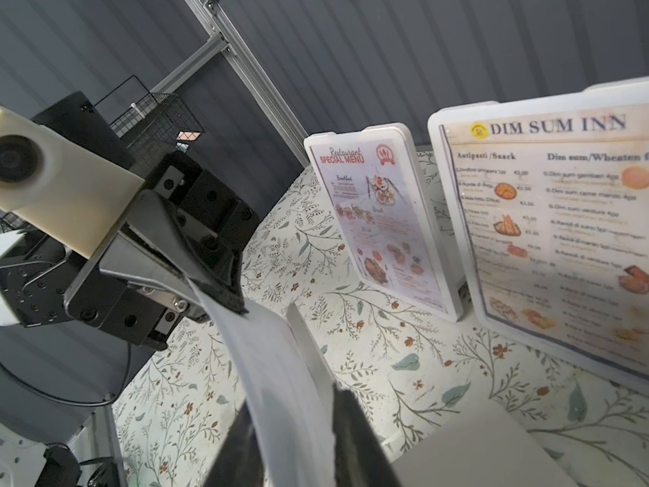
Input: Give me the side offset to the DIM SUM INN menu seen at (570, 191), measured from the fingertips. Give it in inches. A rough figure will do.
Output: Right by 7in.
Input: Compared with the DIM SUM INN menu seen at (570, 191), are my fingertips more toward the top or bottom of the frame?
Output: Bottom.
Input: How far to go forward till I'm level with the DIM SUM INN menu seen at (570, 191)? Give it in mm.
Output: Roughly 155mm.
